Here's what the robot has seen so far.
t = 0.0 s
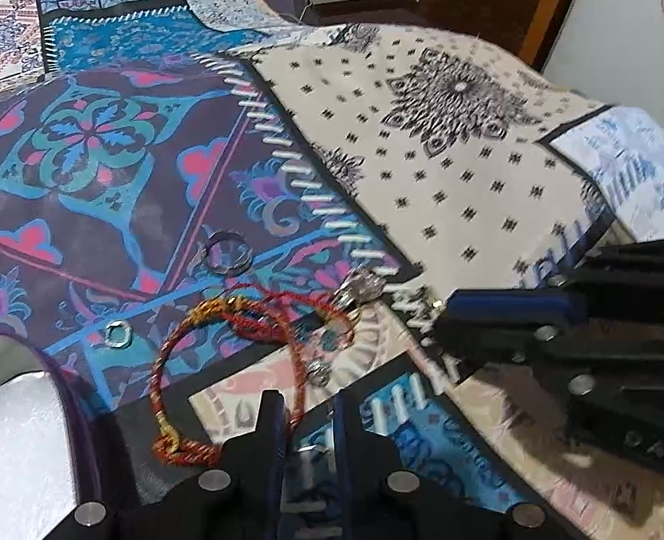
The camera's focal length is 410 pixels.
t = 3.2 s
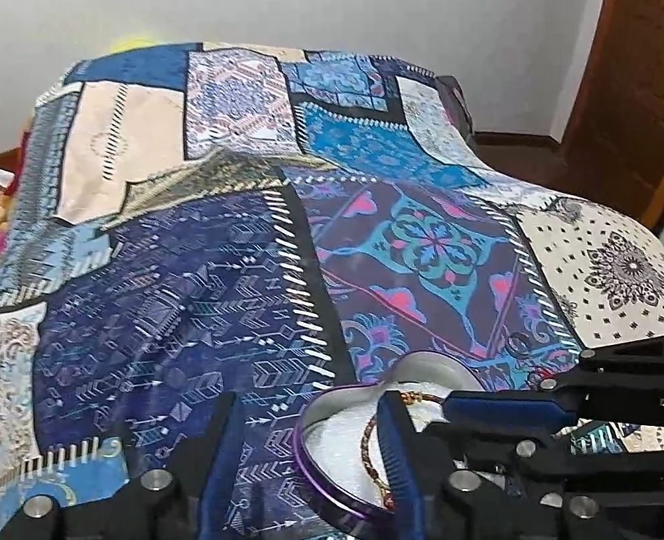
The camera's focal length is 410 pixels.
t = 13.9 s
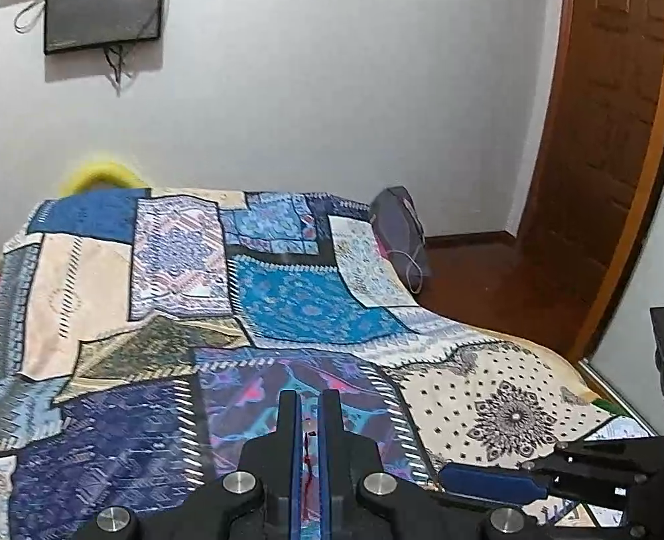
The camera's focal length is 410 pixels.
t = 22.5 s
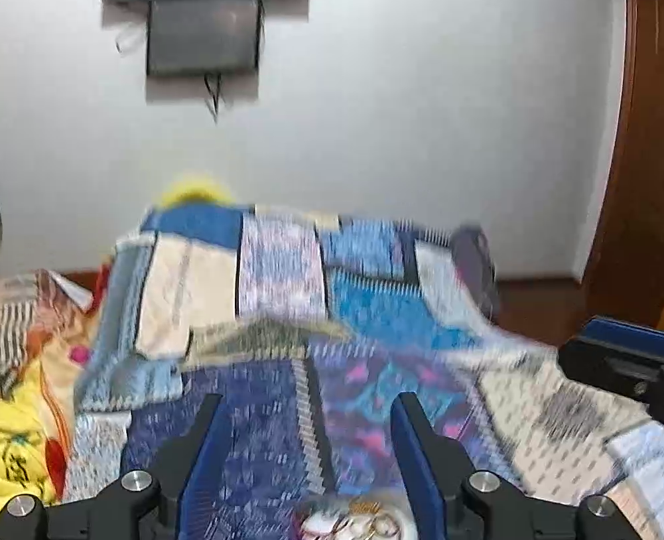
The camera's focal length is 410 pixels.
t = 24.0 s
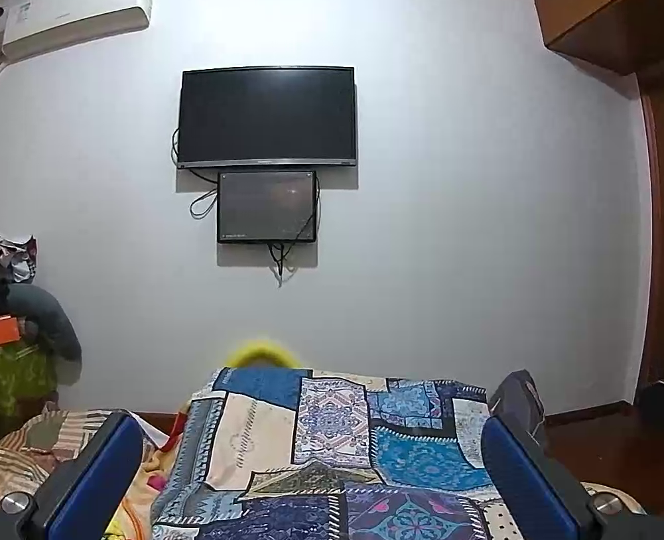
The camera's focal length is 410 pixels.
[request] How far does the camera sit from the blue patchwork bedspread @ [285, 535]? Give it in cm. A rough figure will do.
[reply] about 43 cm
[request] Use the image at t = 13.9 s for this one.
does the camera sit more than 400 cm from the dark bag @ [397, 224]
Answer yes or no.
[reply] no
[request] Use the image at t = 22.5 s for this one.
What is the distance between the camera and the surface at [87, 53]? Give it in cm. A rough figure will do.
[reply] about 115 cm
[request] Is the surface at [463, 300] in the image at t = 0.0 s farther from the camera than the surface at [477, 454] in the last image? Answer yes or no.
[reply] no
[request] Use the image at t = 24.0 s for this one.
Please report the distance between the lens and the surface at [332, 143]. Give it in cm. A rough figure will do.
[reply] about 160 cm
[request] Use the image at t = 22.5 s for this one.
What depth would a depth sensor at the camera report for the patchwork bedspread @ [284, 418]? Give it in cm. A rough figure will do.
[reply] about 39 cm
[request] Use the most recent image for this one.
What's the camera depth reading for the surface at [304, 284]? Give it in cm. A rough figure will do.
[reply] about 169 cm
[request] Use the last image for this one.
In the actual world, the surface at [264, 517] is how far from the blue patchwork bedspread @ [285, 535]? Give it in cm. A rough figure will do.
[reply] about 5 cm
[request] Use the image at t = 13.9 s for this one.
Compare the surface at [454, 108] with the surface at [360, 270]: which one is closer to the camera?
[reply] the surface at [360, 270]
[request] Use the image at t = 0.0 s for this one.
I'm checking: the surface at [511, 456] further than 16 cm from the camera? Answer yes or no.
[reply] no
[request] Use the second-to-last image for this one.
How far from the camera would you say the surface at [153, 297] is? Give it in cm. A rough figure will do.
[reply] about 63 cm
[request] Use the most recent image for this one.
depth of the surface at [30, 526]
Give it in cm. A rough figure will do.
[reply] about 6 cm
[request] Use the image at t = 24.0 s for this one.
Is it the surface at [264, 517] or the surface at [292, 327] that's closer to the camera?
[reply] the surface at [264, 517]
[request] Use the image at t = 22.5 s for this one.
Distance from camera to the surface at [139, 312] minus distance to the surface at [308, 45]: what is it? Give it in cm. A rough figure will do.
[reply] about -77 cm
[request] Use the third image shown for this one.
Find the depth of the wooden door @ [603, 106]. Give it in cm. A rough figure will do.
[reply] about 154 cm
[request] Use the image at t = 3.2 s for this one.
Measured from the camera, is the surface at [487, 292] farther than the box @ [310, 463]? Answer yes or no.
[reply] yes
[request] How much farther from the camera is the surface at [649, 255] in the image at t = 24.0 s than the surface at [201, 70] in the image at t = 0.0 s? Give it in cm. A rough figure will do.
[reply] 157 cm
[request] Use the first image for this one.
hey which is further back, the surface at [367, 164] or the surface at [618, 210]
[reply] the surface at [367, 164]
